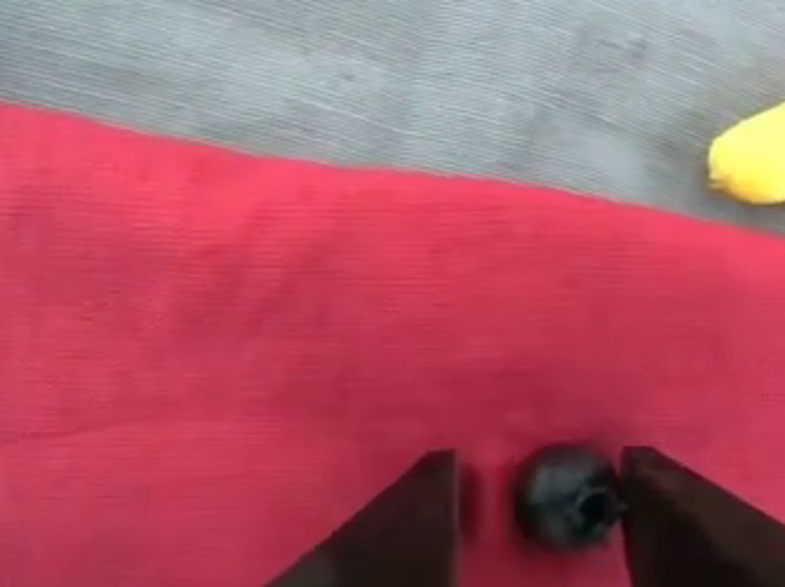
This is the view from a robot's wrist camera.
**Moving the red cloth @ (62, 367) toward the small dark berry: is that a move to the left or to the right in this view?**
right

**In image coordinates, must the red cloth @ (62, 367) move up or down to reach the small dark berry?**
down

